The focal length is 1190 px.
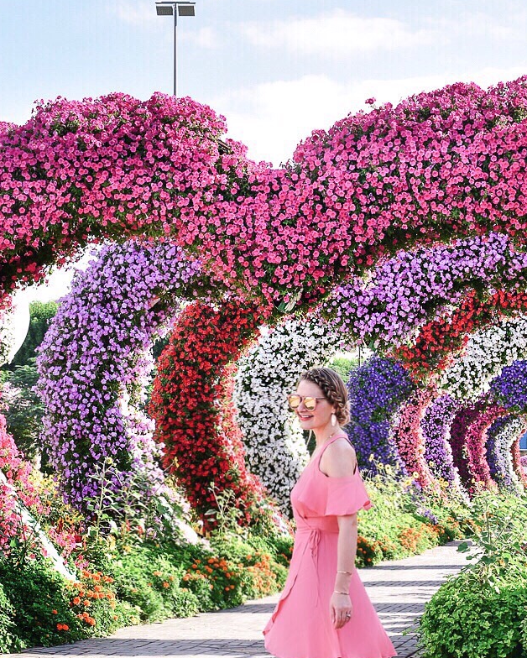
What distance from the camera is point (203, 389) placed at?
15568 mm

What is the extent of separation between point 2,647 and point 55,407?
16.1 ft

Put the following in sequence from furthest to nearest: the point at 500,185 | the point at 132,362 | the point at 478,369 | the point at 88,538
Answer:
the point at 478,369 > the point at 132,362 > the point at 88,538 > the point at 500,185

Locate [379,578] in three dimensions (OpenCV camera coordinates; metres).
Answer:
(1.54, 3.32, 15.64)

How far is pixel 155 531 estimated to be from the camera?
12.8 meters

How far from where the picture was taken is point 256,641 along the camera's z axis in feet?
32.4

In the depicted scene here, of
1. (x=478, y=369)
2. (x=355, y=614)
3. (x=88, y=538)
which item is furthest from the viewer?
(x=478, y=369)

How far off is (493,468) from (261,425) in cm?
2098

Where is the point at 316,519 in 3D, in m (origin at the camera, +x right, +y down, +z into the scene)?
(0.21, 0.75, 4.62)

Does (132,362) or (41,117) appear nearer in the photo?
(41,117)

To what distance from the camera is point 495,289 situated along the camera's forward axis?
15.0 metres

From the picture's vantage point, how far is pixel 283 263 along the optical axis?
9.83 meters

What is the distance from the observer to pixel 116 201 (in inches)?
390

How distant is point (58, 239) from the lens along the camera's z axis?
10173 millimetres

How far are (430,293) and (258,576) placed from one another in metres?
4.49

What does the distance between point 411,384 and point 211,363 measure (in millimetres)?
9055

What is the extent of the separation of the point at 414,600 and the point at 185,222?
5352 mm

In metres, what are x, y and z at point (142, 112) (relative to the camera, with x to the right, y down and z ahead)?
(-1.01, -1.81, 10.05)

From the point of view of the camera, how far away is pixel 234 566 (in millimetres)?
13163

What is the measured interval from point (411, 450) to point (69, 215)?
50.4 feet

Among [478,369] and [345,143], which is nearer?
[345,143]

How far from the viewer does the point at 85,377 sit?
540 inches

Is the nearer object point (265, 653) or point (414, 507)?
point (265, 653)
